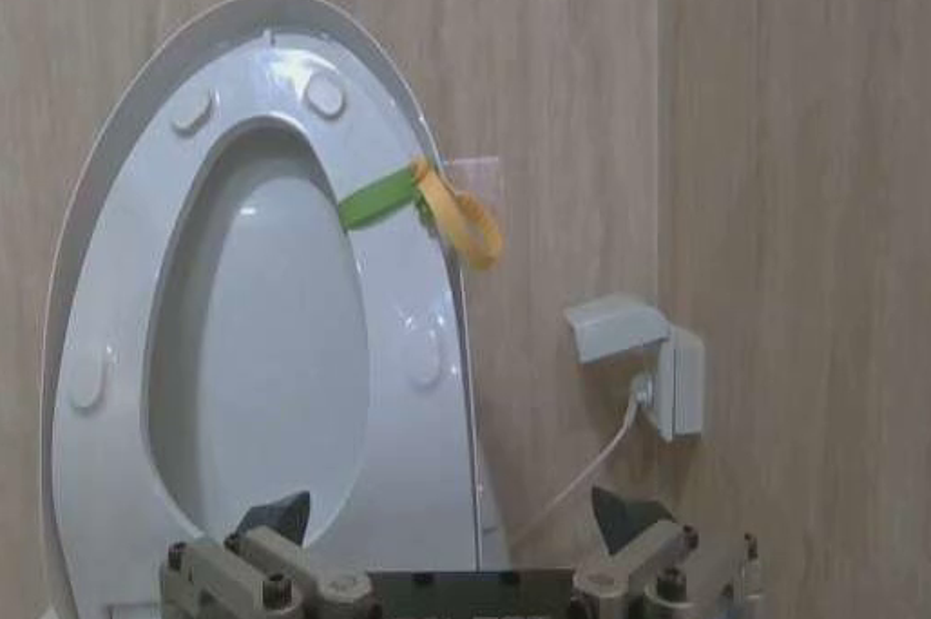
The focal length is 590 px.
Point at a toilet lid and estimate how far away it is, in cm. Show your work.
Location: (247, 352)
Endpoints: (46, 332), (456, 299)
Size in the image = √((456 − 46)² + (332 − 299)²) = 411 px
Physical size ≈ 36.4 cm
Depth = focal length × physical size / size in the image = 590 × 36.4 / 411 = 52.3 cm
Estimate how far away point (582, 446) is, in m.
0.816
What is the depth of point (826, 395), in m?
0.536
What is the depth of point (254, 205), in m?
0.565
